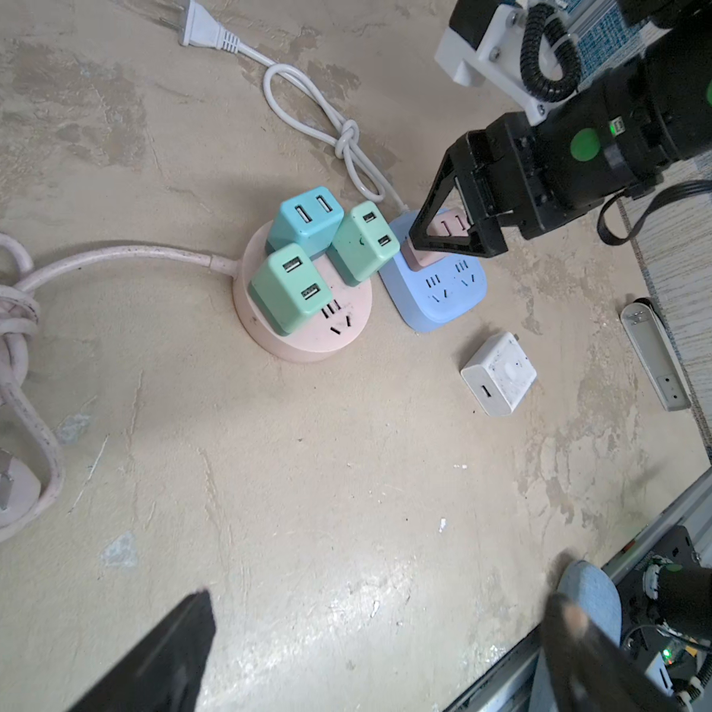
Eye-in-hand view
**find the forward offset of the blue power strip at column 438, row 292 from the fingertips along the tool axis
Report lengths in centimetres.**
27.2 centimetres

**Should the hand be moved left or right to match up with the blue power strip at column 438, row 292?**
right

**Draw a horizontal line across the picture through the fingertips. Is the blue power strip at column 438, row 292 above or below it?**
above

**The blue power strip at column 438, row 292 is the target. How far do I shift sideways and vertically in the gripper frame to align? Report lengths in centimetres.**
right by 5.7 centimetres, down by 3.2 centimetres

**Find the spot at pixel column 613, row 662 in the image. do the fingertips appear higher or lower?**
higher

